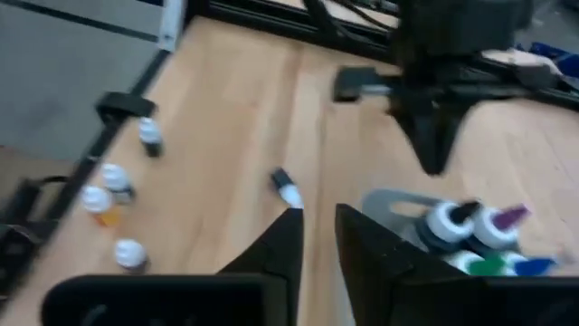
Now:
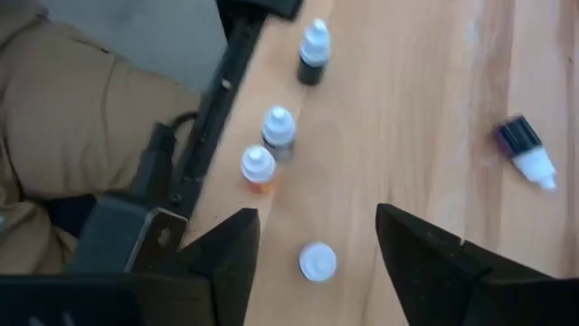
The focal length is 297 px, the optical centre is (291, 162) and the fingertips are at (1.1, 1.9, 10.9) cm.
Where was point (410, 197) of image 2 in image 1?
[215, 221]
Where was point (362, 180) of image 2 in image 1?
[183, 214]
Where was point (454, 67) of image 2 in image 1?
[252, 142]
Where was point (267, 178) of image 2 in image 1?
[102, 209]
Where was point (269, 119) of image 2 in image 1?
[104, 171]
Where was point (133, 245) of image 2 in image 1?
out of view
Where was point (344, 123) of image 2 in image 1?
[175, 179]
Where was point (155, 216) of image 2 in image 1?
[7, 232]
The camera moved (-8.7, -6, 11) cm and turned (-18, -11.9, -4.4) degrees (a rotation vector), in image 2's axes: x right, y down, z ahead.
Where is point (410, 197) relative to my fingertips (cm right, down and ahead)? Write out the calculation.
In image 1: (215, 221)
Lens distortion: small
Corrected for the turn = (215, 221) rotated by (18, 11.9, 4.4) degrees = (279, 123)
Shift in x = 279 − 410 = -131 px
Pixels from centre = 279 − 291 = -12 px
Depth = (focal length × move right − pixels from centre × move ahead) ÷ shift = (297 × (-8.7) − (-12) × 11) ÷ (-131) = (-2583.9 − (-132)) ÷ (-131) = -2451.9 ÷ (-131) = 18.7 cm
Right of the camera = (x − centre x) × depth ÷ focal length = (410 − 291) × 18.7 ÷ 297 = 7.5 cm
Down from the camera = (y − centre y) × depth ÷ focal length = (197 − 162) × 18.7 ÷ 297 = 2.2 cm
From the fingertips = (right, down, depth) − fingertips = (7.5, 2.2, 18.7) − (1.1, 1.9, 10.9) = (6.4, 0.3, 7.8) cm
Is that point where the fingertips would close? no
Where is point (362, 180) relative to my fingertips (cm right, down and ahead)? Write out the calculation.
In image 1: (183, 214)
Lens distortion: small
Corrected for the turn = (183, 214) rotated by (18, 11.9, 4.4) degrees = (249, 114)
Shift in x = 249 − 362 = -113 px
Pixels from centre = 249 − 291 = -42 px
Depth = (focal length × move right − pixels from centre × move ahead) ÷ shift = (297 × (-8.7) − (-42) × 11) ÷ (-113) = (-2583.9 − (-462)) ÷ (-113) = -2121.9 ÷ (-113) = 18.8 cm
Right of the camera = (x − centre x) × depth ÷ focal length = (362 − 291) × 18.8 ÷ 297 = 4.5 cm
Down from the camera = (y − centre y) × depth ÷ focal length = (180 − 162) × 18.8 ÷ 297 = 1.1 cm
From the fingertips = (right, down, depth) − fingertips = (4.5, 1.1, 18.8) − (1.1, 1.9, 10.9) = (3.4, -0.8, 7.9) cm
Is that point where the fingertips would close? no
